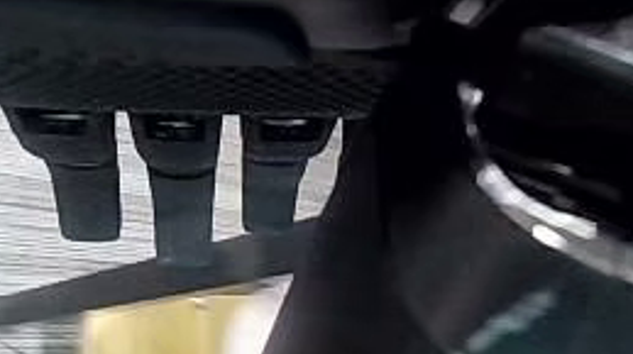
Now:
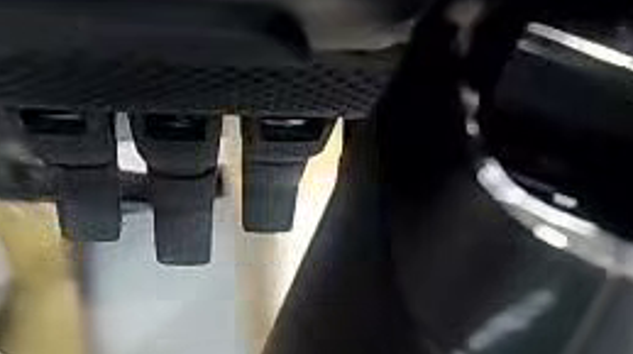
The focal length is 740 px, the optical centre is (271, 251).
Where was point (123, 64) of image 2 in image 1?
on the gripper
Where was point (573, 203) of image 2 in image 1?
on the gripper
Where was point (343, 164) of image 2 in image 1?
on the gripper
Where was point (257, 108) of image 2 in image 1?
on the gripper
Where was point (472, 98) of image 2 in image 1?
on the gripper
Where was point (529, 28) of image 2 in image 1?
on the gripper
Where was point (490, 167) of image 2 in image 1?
on the gripper
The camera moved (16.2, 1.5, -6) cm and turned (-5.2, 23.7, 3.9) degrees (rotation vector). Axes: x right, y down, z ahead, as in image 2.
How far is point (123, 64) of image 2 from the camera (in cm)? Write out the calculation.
Same point in image 1: it moves with the camera, so can't triangulate
Estimated depth ~ 7.0 cm
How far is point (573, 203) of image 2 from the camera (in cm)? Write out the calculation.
Same point in image 1: it moves with the camera, so can't triangulate
Estimated depth ~ 5.6 cm
